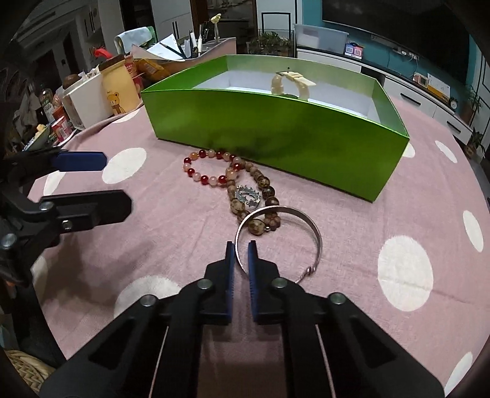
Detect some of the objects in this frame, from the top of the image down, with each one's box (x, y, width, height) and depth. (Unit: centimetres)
1. white cabinet: [297, 50, 64, 23]; 126.2 cm
2. yellow bear container: [99, 54, 42, 61]; 30.0 cm
3. green box: [141, 55, 268, 146]; 11.5 cm
4. red beaded bracelet: [183, 149, 60, 38]; 16.6 cm
5. silver crown ring: [235, 185, 26, 24]; 15.8 cm

